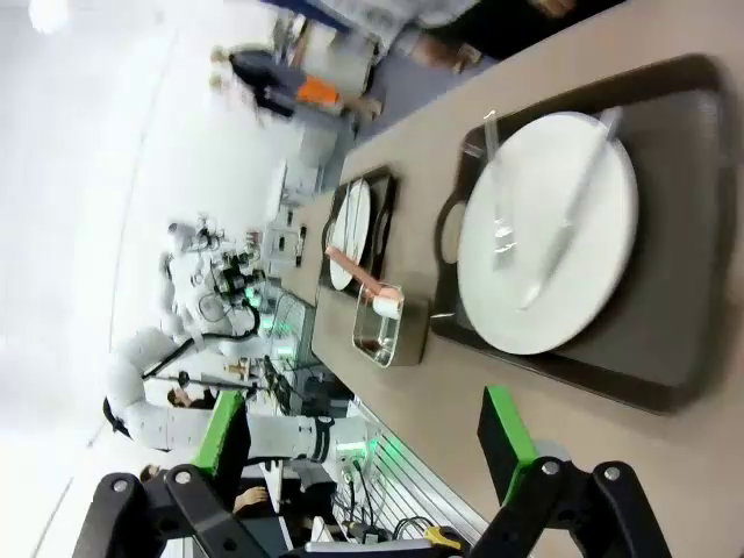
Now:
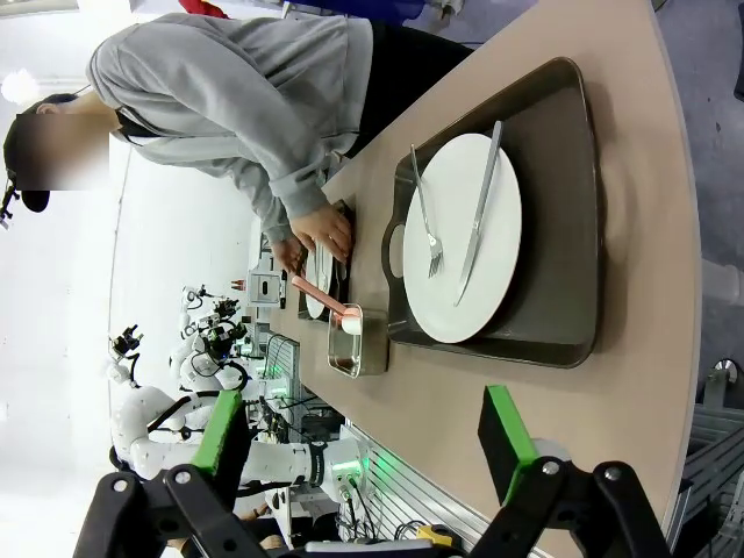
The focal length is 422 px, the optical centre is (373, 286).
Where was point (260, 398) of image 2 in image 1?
[265, 357]
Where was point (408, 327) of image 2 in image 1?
[455, 321]
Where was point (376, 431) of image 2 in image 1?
[397, 426]
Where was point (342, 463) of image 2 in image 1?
[347, 443]
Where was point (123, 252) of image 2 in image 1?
[141, 190]
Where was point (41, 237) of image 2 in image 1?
[59, 168]
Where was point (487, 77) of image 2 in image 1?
[589, 55]
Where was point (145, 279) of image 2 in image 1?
[160, 219]
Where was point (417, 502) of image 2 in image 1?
[424, 496]
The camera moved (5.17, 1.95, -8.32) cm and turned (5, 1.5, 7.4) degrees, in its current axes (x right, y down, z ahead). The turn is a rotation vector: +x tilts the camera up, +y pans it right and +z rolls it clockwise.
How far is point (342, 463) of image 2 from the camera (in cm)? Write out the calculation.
Same point in image 1: (347, 443)
Lens distortion: too large to triangulate
Depth by eye ≈ 110.8 cm
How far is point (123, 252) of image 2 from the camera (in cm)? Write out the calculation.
Same point in image 1: (141, 190)
Lens distortion: too large to triangulate
Depth by eye ≈ 482.4 cm
